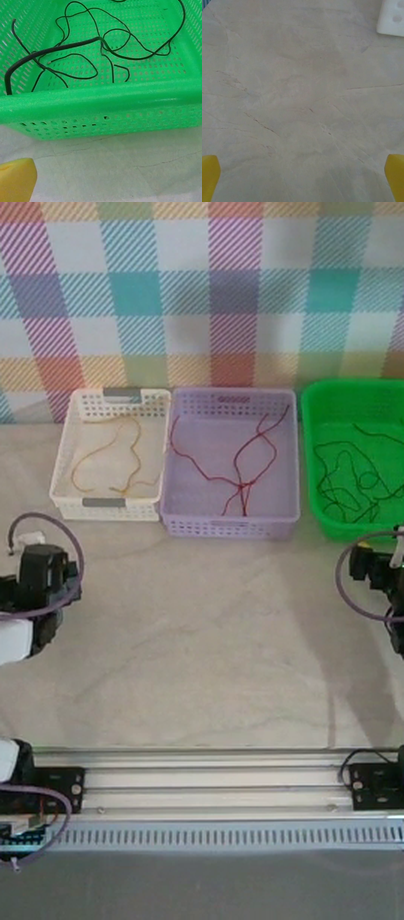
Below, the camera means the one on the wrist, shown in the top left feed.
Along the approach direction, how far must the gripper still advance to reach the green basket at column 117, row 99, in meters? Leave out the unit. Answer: 0.006
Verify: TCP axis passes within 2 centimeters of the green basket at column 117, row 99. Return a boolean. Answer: false
